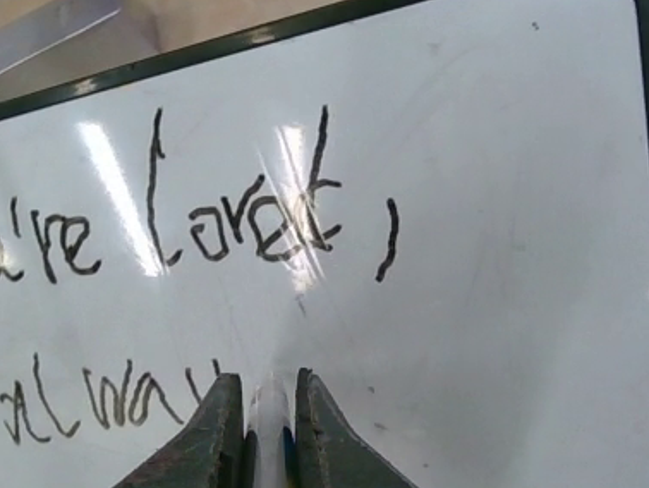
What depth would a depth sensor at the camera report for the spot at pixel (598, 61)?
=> ~0.175 m
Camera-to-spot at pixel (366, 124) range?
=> ~0.194 m
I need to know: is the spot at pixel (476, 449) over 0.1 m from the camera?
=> yep
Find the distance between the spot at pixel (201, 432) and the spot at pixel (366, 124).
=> ~0.113 m
